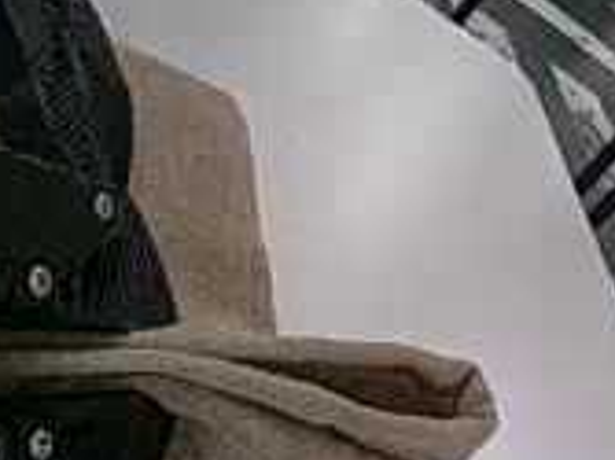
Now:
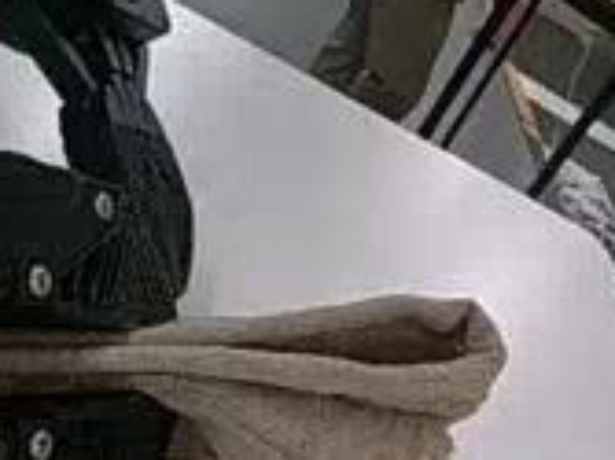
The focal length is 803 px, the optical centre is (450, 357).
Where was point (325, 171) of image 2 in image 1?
out of view
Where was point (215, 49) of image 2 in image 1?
out of view
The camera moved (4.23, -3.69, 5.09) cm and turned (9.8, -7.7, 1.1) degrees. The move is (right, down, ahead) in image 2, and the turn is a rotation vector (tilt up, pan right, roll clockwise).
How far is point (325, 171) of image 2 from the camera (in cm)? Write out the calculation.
Same point in image 1: out of view, so can't triangulate
Estimated depth: about 63.2 cm
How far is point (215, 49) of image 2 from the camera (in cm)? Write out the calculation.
Same point in image 1: out of view, so can't triangulate
Estimated depth: about 68.8 cm
